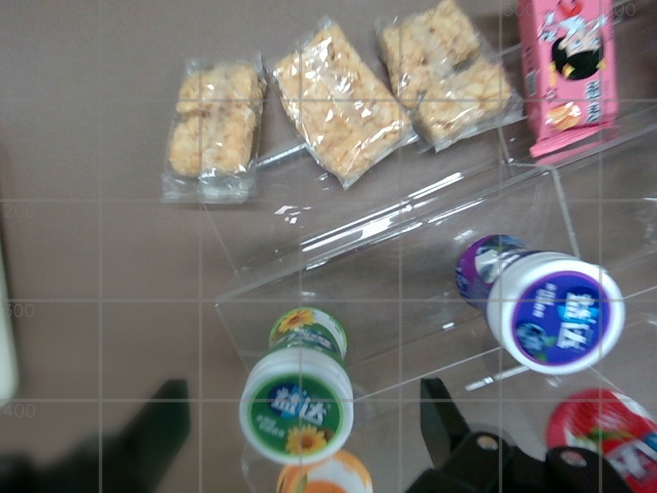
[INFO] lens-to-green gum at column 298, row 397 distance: 184 mm
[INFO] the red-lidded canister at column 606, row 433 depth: 175 mm
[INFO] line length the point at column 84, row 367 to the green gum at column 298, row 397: 291 mm
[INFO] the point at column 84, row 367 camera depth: 371 mm
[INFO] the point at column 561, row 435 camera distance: 193 mm
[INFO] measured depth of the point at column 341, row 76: 286 mm
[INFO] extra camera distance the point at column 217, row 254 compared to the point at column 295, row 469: 149 mm
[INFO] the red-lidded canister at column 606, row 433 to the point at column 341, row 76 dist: 262 mm
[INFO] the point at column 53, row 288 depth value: 358 mm
